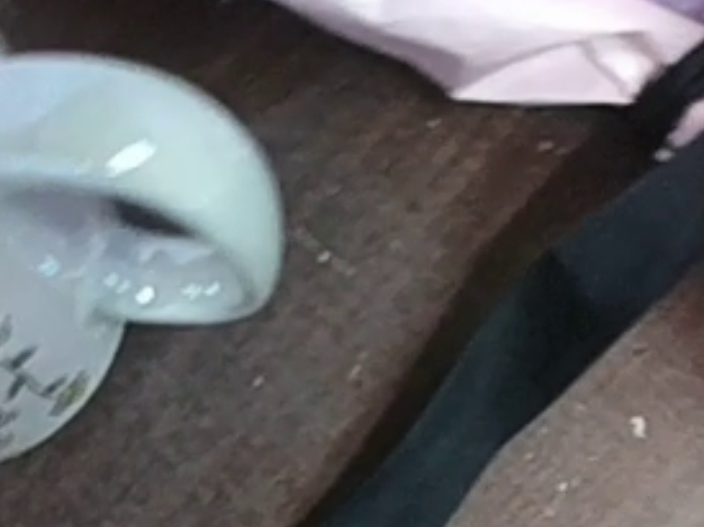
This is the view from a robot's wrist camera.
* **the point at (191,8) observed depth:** 0.239 m.
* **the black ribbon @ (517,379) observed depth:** 0.200 m.
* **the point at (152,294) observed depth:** 0.182 m.
